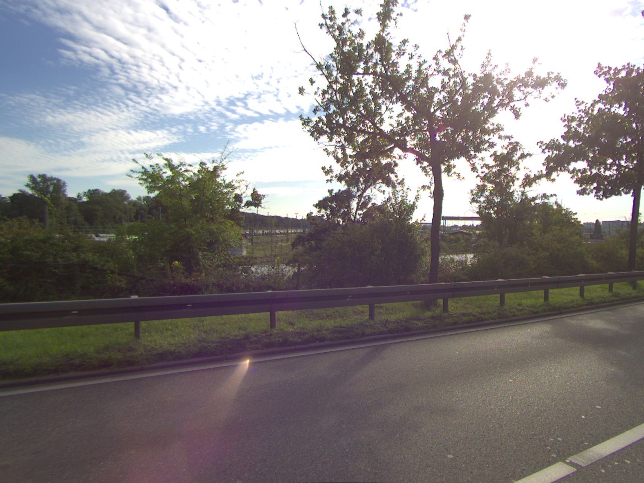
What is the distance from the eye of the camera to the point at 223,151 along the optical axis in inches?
566

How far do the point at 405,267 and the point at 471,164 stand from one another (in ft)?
13.9

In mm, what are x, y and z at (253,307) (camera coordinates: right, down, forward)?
(-1020, 952, 6037)

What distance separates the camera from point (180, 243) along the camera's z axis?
13612 mm

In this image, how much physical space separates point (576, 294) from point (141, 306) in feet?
37.9

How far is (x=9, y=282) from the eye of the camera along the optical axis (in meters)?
8.09

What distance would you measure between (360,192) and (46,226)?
14.0 meters

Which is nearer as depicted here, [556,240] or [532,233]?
[556,240]

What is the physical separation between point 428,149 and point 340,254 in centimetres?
440

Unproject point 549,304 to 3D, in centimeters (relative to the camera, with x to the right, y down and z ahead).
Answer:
(557, 150, 940)

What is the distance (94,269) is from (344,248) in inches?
276

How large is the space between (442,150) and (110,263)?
761cm

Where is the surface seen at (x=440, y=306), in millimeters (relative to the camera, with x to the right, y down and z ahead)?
(2579, 1368, 8480)

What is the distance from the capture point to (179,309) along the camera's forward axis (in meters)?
5.54

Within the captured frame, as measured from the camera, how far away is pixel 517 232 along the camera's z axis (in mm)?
20791

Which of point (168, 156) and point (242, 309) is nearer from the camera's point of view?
point (242, 309)

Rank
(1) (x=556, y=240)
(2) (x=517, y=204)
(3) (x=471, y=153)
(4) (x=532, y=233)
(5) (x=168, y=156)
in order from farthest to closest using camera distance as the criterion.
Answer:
(4) (x=532, y=233) → (1) (x=556, y=240) → (2) (x=517, y=204) → (5) (x=168, y=156) → (3) (x=471, y=153)

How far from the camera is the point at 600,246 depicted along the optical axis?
22.3 meters

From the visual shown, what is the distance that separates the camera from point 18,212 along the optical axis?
978 cm

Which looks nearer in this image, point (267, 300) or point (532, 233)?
point (267, 300)

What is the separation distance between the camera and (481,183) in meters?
20.9

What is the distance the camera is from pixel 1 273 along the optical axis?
8.30 m

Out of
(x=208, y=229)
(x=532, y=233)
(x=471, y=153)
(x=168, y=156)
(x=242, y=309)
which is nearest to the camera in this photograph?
(x=242, y=309)
